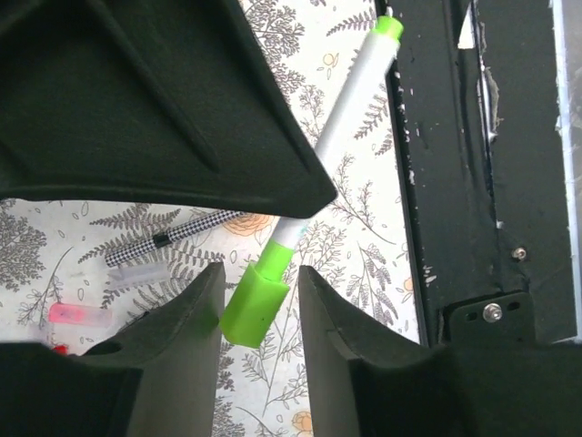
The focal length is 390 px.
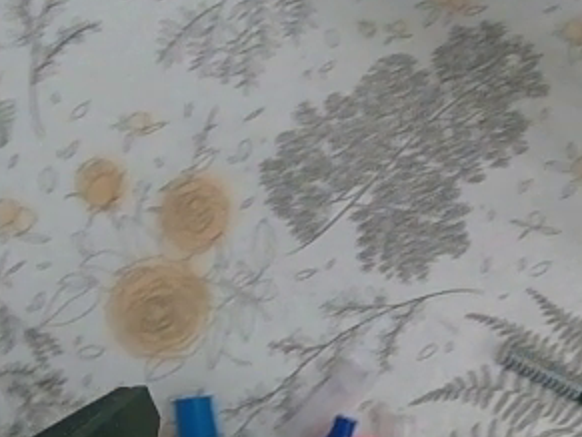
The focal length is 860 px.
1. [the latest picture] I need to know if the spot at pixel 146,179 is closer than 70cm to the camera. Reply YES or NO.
YES.
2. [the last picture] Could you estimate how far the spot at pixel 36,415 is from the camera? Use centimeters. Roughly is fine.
35cm.
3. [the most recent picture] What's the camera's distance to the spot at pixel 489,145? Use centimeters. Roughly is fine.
36cm.
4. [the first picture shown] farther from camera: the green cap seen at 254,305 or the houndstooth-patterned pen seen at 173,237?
The houndstooth-patterned pen.
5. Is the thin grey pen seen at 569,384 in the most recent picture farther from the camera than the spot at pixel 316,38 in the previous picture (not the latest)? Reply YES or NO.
YES.
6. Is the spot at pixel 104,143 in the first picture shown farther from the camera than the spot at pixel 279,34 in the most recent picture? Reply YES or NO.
NO.
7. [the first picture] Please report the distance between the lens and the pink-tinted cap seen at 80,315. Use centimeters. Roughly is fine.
26cm.
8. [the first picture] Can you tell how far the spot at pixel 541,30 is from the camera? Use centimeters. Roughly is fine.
29cm.
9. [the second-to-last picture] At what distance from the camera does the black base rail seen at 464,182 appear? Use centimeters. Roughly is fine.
30cm.
